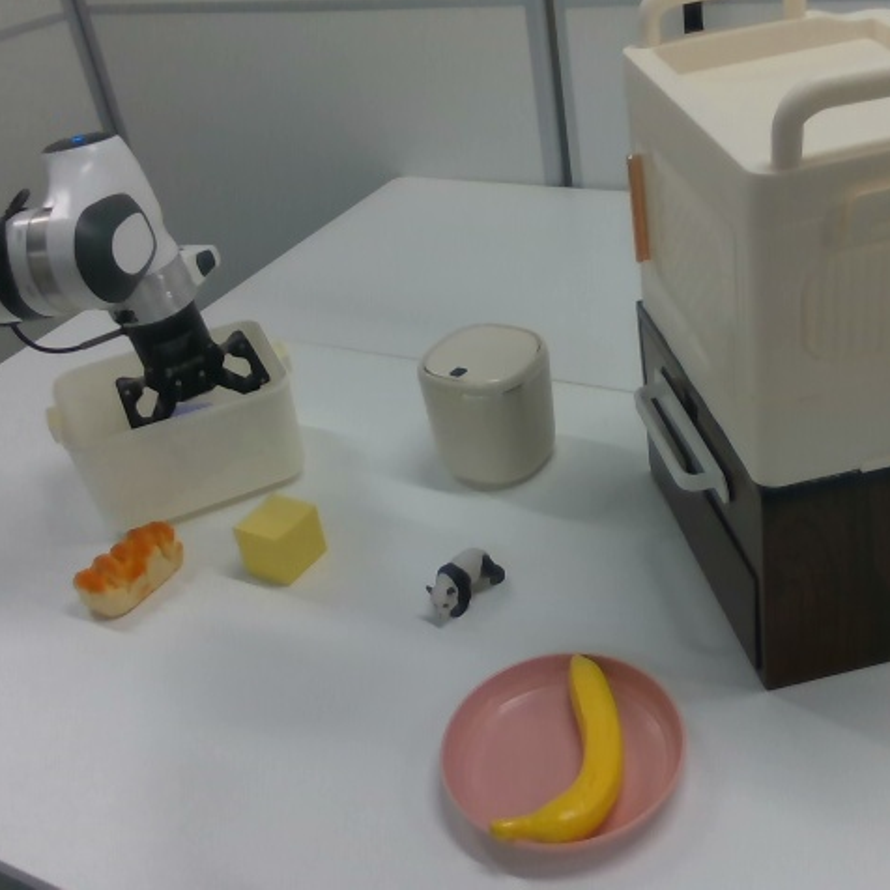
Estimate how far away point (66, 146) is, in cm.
103.3
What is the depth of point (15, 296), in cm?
100.3
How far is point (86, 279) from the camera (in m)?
0.99
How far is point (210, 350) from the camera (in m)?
1.19
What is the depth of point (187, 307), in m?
1.16
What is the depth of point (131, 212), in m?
1.03
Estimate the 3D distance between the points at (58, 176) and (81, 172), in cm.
2.0
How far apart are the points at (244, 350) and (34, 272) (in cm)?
25.9
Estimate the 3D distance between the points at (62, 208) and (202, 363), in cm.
24.3
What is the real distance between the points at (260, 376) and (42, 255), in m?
0.29
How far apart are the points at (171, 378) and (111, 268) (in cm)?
20.7
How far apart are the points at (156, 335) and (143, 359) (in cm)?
4.2
